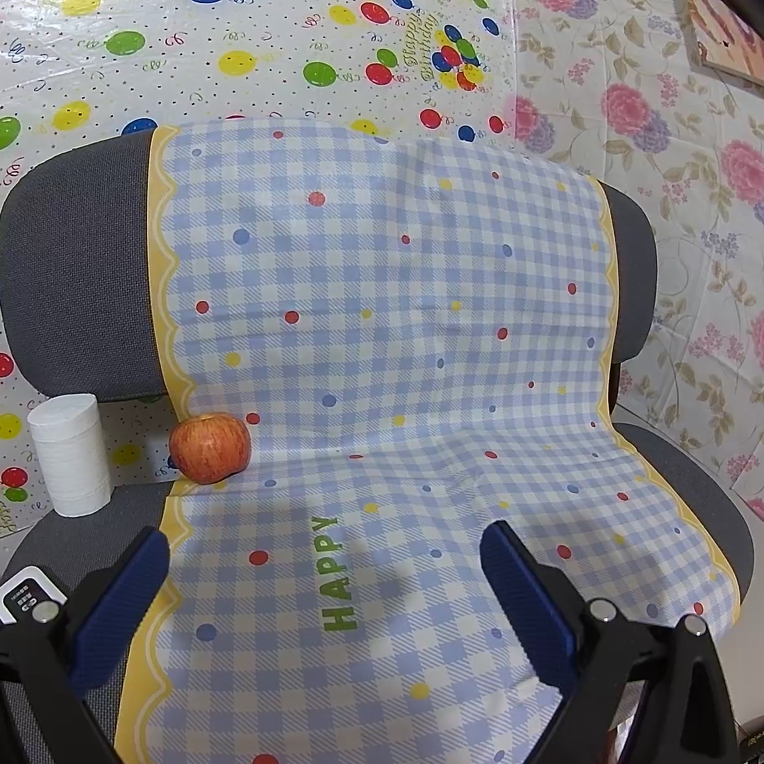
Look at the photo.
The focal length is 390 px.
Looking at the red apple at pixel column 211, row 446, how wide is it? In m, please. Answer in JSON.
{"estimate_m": 0.079}
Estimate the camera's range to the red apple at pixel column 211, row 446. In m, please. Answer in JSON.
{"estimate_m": 0.349}
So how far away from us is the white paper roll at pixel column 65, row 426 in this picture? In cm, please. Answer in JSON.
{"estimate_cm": 28.4}
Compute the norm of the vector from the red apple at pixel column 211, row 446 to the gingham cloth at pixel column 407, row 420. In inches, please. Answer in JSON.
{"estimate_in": 8.7}
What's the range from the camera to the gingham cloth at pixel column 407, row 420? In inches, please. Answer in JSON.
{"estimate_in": 17.4}
